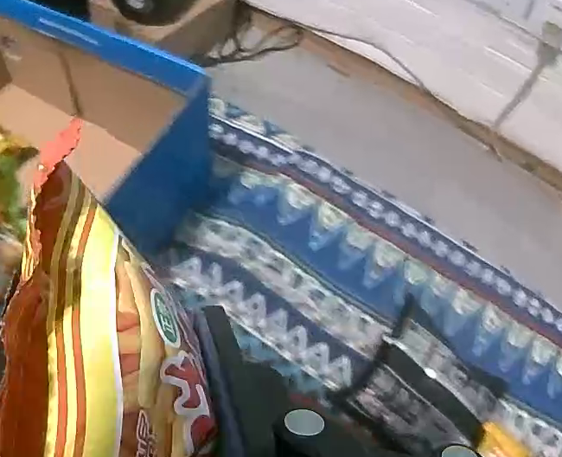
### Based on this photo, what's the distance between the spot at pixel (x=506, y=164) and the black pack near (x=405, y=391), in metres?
It's about 0.734 metres.

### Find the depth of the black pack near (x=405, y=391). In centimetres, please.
The black pack near (x=405, y=391) sits about 31.5 centimetres away.

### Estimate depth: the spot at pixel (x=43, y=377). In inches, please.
That's 3.0 inches.

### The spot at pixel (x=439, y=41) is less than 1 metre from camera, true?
yes

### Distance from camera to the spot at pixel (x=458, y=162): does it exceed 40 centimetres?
yes

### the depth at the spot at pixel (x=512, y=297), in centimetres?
I'd estimate 36.7 centimetres.

